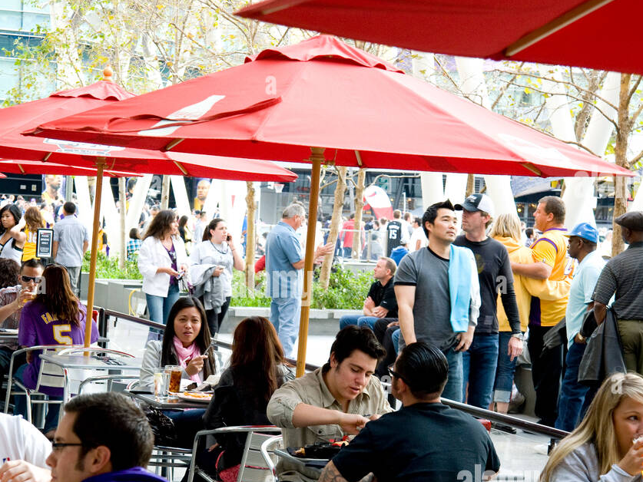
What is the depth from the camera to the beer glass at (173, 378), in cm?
703.5
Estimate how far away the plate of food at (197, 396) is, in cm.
682.0
